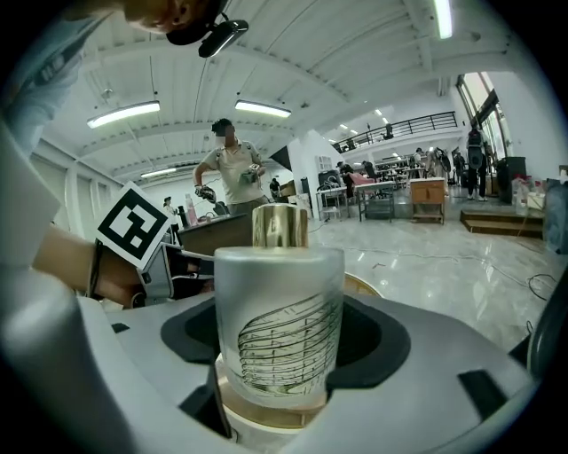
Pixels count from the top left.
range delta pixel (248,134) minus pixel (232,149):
2.3 m
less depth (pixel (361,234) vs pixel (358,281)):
Pixel (358,281)
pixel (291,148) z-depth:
4.5 m
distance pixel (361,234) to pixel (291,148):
3.9 m
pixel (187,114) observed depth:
1.9 m
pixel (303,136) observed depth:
3.7 m
